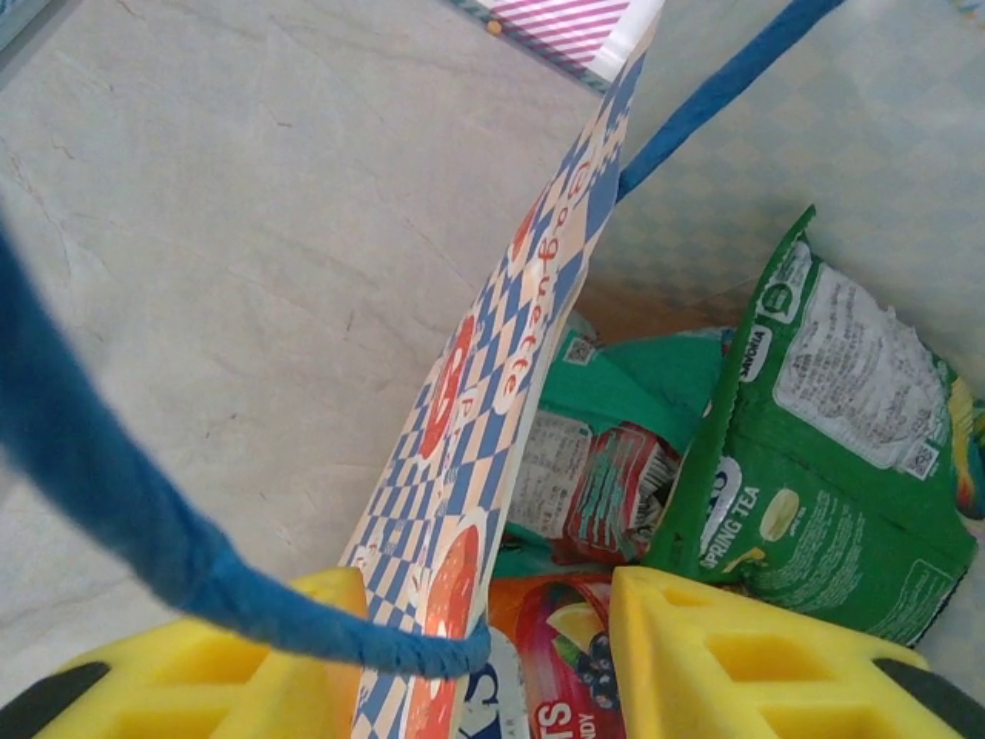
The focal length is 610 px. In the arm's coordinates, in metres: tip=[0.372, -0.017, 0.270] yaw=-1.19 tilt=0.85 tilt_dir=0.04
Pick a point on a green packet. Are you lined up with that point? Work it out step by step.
Green packet: pixel (828, 470)
Where the gripper would land if lowered straight down: (472, 598)
Gap right in the image ≈ 0.146 m
Gap up in the image ≈ 0.036 m
Image right, in the arm's axes = (cos(yaw), sin(yaw)) = (cos(-1.19), sin(-1.19)) = (0.372, -0.928)
Image up, in the arm's axes = (-sin(yaw), cos(yaw)) = (0.928, 0.372)
Move = gap right × image right + gap up × image up = 0.146 × (0.372, -0.928) + 0.036 × (0.928, 0.372) = (0.088, -0.122) m
Target = tip + move = (0.372, -0.017) + (0.088, -0.122) = (0.460, -0.139) m
Length of the move = √(0.088² + (-0.122)²) = 0.150 m
Lined up (within 0.02 m)? 0.150 ≥ 0.02, so no
